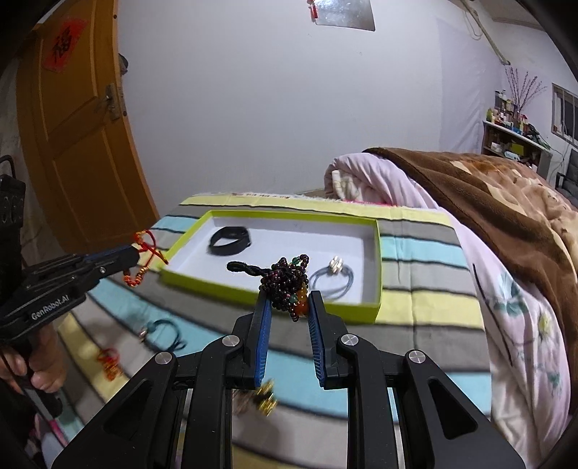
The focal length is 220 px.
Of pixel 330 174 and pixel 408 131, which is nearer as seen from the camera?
pixel 330 174

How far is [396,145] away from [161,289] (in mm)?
1582

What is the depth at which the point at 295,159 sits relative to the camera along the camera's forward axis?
1.285m

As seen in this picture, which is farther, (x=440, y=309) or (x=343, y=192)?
(x=343, y=192)

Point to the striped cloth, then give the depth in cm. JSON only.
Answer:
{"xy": [415, 253], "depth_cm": 27.6}

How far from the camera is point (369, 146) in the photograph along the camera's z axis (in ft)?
4.248

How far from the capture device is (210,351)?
0.222ft

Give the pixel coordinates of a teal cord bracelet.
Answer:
(164, 334)

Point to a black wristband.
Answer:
[229,241]

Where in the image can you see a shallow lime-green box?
(376, 253)

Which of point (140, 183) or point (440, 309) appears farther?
point (140, 183)

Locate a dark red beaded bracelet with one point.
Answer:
(287,280)

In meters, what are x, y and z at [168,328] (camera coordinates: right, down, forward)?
(-0.141, 0.102, 0.223)

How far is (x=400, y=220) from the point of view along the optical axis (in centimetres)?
34.1

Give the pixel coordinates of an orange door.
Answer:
(80,144)

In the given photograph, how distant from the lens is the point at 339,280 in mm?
259

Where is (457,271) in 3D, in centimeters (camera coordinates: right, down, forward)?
(23.3, 3.9, 23.7)

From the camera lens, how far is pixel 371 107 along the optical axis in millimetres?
1137

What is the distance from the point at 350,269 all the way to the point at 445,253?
0.502ft

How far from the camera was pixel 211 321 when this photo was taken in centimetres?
23.1

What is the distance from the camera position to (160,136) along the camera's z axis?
1.040 meters

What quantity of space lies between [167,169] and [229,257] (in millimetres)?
1168

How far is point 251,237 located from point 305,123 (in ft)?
3.525
